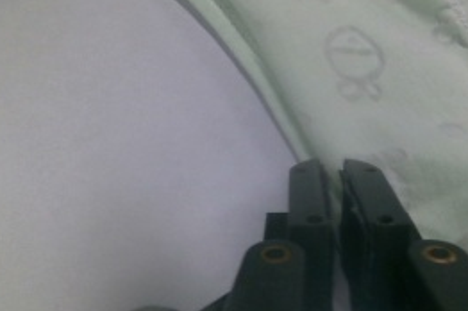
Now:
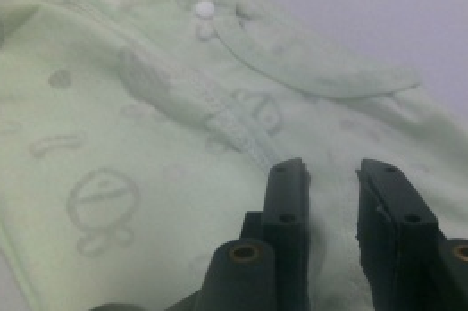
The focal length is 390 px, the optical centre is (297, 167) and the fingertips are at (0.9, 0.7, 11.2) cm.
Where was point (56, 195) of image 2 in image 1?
[315, 37]
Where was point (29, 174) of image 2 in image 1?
[293, 11]
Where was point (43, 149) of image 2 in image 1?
out of view
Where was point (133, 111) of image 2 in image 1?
out of view
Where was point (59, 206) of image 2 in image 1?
[318, 48]
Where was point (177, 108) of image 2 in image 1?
out of view
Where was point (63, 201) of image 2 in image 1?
[321, 44]
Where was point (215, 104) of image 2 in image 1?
out of view
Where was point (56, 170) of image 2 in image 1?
[313, 15]
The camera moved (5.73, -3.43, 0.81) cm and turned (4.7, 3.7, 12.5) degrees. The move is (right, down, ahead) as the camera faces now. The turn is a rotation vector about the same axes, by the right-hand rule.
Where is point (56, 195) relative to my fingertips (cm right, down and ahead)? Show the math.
Same point in image 1: (315, 37)
Lens distortion: small
Without the rotation = (315, 37) rotated by (-4.7, -3.7, -12.5) degrees = (265, 73)
Shift in x = 265 − 56 = 209 px
Pixels from centre = 265 − 297 = -32 px
Depth = (focal length × move right − pixels from centre × move ahead) ÷ shift = (390 × 5.73 − (-32) × 0.81) ÷ 209 = (2234.7 − (-25.92)) ÷ 209 = 2260.62 ÷ 209 = 10.8 cm
Right of the camera = (x − centre x) × depth ÷ focal length = (56 − 297) × 10.8 ÷ 390 = -6.7 cm
Down from the camera = (y − centre y) × depth ÷ focal length = (195 − 167) × 10.8 ÷ 390 = 0.8 cm
Offset = (right, down, depth) − fingertips = (-6.7, 0.8, 10.8) − (0.9, 0.7, 11.2) = (-7.6, 0.1, -0.4) cm
Between the fingers? no
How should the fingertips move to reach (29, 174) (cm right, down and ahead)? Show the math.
Same point in image 1: (293, 11)
Lens distortion: small
Without the rotation = (293, 11) rotated by (-4.7, -3.7, -12.5) degrees = (239, 53)
Shift in x = 239 − 29 = 210 px
Pixels from centre = 239 − 297 = -58 px
Depth = (focal length × move right − pixels from centre × move ahead) ÷ shift = (390 × 5.73 − (-58) × 0.81) ÷ 210 = (2234.7 − (-46.98)) ÷ 210 = 2281.68 ÷ 210 = 10.9 cm
Right of the camera = (x − centre x) × depth ÷ focal length = (29 − 297) × 10.9 ÷ 390 = -7.5 cm
Down from the camera = (y − centre y) × depth ÷ focal length = (174 − 167) × 10.9 ÷ 390 = 0.2 cm
Offset = (right, down, depth) − fingertips = (-7.5, 0.2, 10.9) − (0.9, 0.7, 11.2) = (-8.4, -0.5, -0.3) cm
Between the fingers? no
